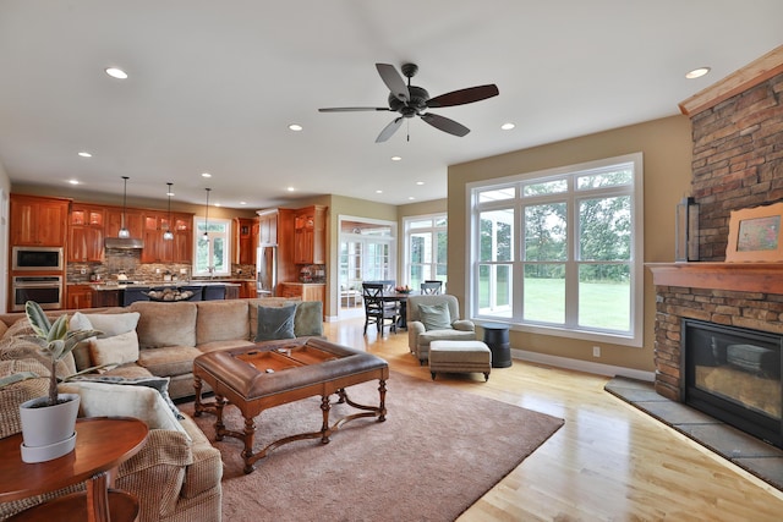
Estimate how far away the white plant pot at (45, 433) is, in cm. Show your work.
Edge pixels: (44, 397), (44, 462)
True size ≈ 21.1 cm
Size in pixels = 462 − 397 = 65 px
Focal length ≈ 360 px
Depth = focal length × true size ÷ size in pixels = 360 × 21.1 ÷ 65 = 116.9 cm
